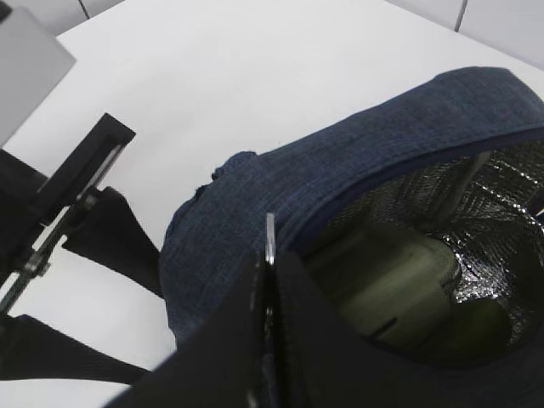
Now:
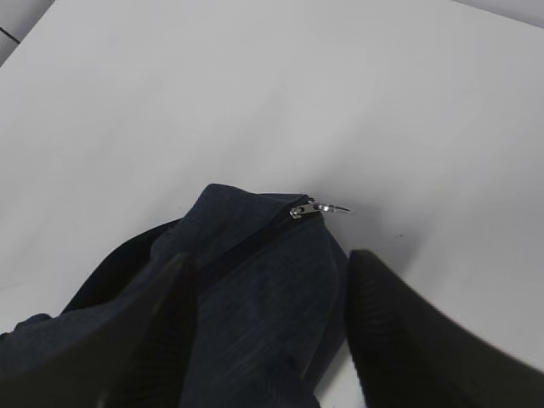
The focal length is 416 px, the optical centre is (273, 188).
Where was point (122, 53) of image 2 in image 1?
[213, 59]
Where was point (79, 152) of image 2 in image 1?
[147, 138]
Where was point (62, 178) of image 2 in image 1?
[121, 159]
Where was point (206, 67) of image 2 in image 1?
[305, 88]
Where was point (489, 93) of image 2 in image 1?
out of view
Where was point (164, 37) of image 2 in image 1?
[261, 55]
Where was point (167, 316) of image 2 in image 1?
on the gripper
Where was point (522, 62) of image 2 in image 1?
out of view
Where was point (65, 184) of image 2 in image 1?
[124, 167]
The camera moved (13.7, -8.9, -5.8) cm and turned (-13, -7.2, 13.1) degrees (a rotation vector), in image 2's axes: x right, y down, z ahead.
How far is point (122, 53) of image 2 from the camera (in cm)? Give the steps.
Same point in image 1: (213, 59)
Lens distortion: small
With the camera's turn undone = (213, 59) rotated by (13, 7.2, -13.1) degrees = (221, -37)
Shift in x = 221 - 122 = 99 px
Pixels from centre = 221 - 273 = -52 px
Depth = (focal length × move right - pixels from centre × move ahead) / shift = (416 × 13.7 - (-52) × (-5.8)) / 99 = (5699.2 - 301.6) / 99 = 5397.6 / 99 = 54.5 cm
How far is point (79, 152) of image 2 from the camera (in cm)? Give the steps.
Same point in image 1: (147, 138)
Lens distortion: small
With the camera's turn undone = (147, 138) rotated by (13, 7.2, -13.1) degrees = (179, 67)
Shift in x = 179 - 79 = 100 px
Pixels from centre = 179 - 273 = -94 px
Depth = (focal length × move right - pixels from centre × move ahead) / shift = (416 × 13.7 - (-94) × (-5.8)) / 100 = (5699.2 - 545.2) / 100 = 5154 / 100 = 51.5 cm
